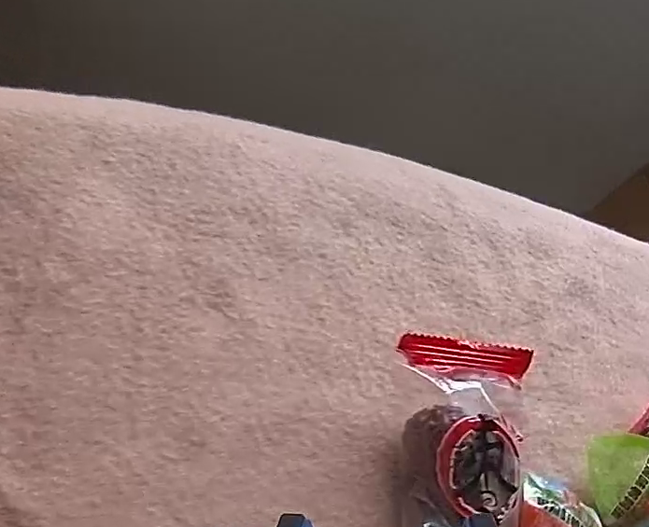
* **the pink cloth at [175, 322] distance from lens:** 18 cm.
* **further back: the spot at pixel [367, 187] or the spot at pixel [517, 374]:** The spot at pixel [367, 187].
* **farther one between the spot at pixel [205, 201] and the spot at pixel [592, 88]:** The spot at pixel [592, 88].
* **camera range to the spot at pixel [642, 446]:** 19 cm.
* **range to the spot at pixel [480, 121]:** 77 cm.
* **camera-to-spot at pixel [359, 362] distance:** 19 cm.
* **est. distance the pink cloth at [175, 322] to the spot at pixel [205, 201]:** 5 cm.
